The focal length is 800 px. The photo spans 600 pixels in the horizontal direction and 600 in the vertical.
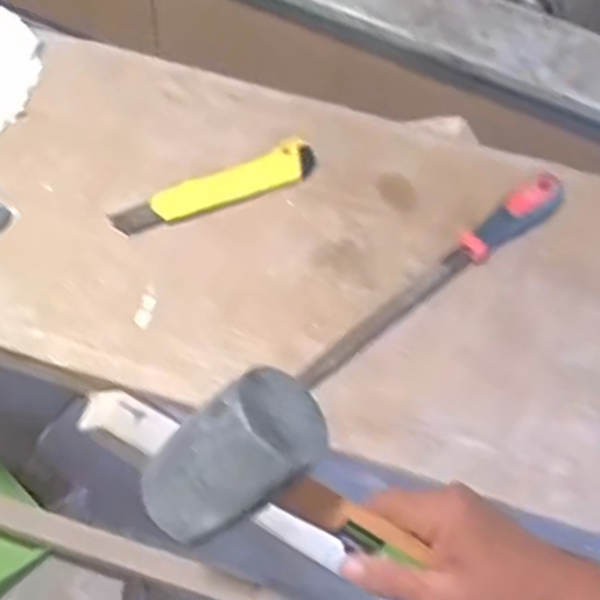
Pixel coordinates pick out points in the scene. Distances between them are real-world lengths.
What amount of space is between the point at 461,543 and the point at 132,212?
1.212ft

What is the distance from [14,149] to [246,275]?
0.789 ft

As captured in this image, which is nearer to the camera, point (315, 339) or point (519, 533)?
point (519, 533)

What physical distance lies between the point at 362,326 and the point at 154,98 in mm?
294

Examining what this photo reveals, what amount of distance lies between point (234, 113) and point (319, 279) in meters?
0.180

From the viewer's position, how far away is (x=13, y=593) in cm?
119.2

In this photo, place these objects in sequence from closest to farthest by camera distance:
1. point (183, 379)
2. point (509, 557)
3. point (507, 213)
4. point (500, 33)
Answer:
point (509, 557) → point (183, 379) → point (507, 213) → point (500, 33)

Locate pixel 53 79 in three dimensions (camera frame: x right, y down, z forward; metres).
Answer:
(-0.231, -0.206, 0.730)

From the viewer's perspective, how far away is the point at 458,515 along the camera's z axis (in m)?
0.452

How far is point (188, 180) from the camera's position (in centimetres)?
67.9

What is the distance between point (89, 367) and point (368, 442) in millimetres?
218

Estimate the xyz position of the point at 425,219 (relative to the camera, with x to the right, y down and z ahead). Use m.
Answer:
(0.108, -0.070, 0.695)

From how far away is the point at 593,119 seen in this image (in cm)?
82.1

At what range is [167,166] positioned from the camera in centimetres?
68.8

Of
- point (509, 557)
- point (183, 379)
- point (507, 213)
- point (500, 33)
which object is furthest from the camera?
point (500, 33)

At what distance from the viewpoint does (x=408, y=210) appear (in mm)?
702

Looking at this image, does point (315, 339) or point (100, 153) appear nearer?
point (315, 339)

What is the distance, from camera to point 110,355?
60.9cm

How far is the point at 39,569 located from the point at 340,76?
85.1 cm

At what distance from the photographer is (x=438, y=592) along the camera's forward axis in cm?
44.0

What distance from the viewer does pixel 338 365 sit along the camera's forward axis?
0.609 meters

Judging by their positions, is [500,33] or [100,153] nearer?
[100,153]

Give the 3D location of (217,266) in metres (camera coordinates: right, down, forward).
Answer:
(-0.067, -0.028, 0.646)
